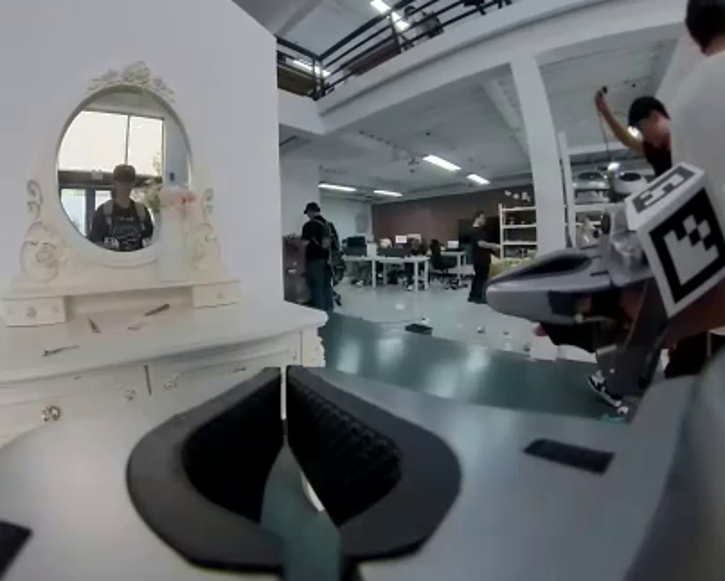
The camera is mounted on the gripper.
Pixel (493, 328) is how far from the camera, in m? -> 3.477
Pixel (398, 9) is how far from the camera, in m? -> 2.180
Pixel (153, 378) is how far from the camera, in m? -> 0.446
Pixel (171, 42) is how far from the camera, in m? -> 0.555
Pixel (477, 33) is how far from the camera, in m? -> 1.686
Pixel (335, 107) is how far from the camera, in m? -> 2.860
